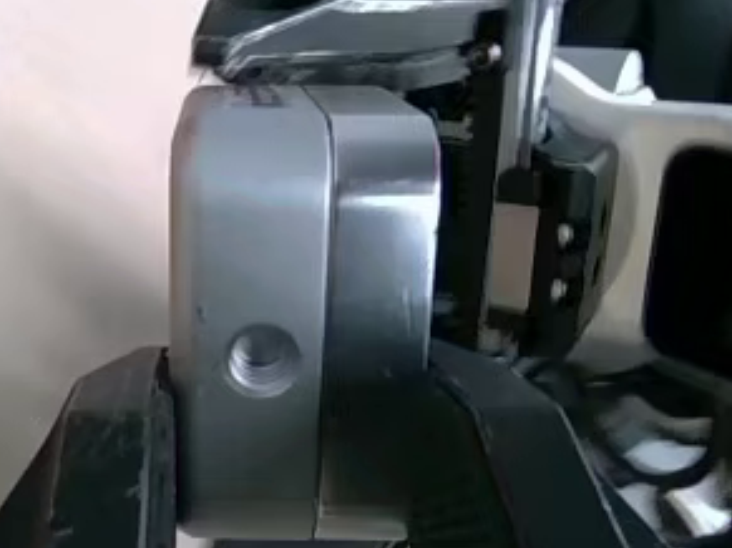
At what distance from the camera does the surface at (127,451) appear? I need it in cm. 7.4 centimeters.
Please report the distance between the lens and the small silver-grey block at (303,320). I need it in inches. 3.6 inches.
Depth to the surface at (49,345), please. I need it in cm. 25.5 centimeters.
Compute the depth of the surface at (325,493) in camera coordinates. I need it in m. 0.094 meters.
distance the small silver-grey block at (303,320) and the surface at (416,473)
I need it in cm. 1.7 centimeters.
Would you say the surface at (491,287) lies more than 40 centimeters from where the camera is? Nope.
